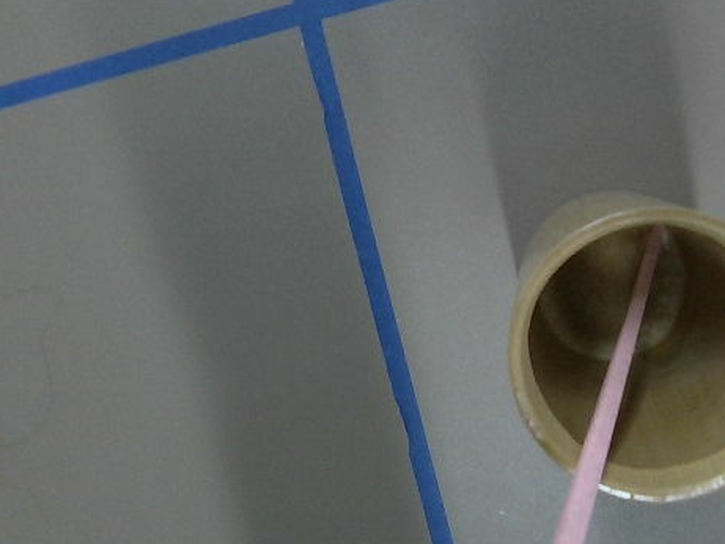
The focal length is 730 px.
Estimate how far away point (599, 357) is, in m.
0.318
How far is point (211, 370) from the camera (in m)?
0.344
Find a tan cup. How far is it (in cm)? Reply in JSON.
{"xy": [719, 370], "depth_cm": 24.6}
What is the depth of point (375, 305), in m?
0.333
